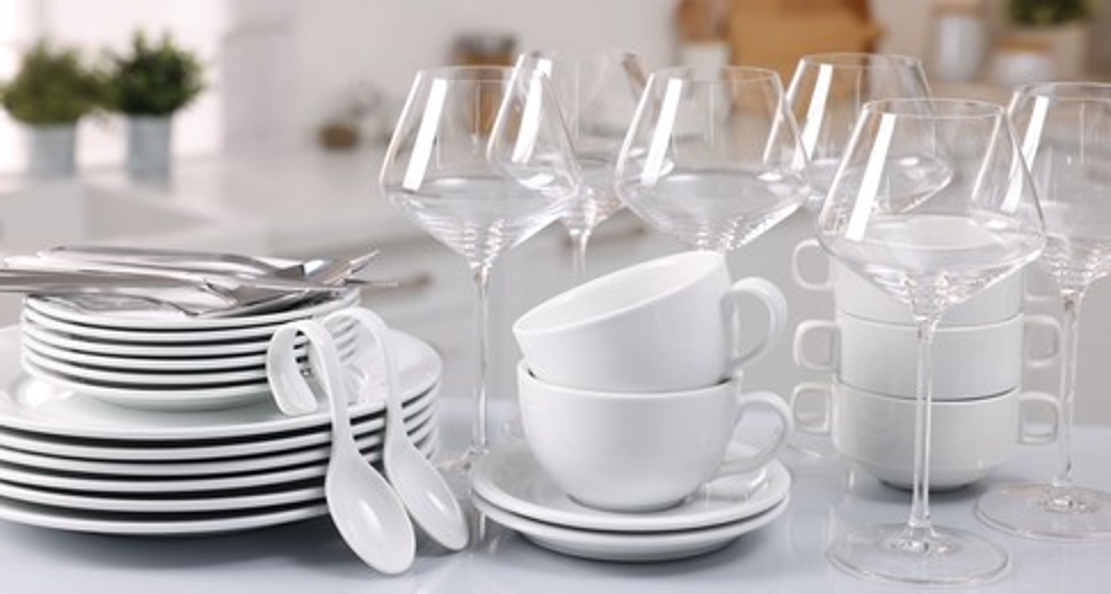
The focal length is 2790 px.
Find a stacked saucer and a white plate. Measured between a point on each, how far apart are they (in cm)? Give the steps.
Stacked saucer: at (158, 352), depth ≈ 139.1 cm
White plate: at (145, 371), depth ≈ 139.2 cm
Difference across the image ≈ 1.2 cm
Depth difference = 139.2 - 139.1 = 0.1 cm
Total distance = √(difference across the image² + depth difference²) = √(1.2² + 0.1²) = 1.2 cm
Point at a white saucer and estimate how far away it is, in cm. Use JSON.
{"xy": [558, 508], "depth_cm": 135.0}
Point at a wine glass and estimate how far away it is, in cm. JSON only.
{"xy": [929, 259], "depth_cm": 130.3}
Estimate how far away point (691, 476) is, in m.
1.340
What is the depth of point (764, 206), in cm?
143.5
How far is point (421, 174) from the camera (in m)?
1.421
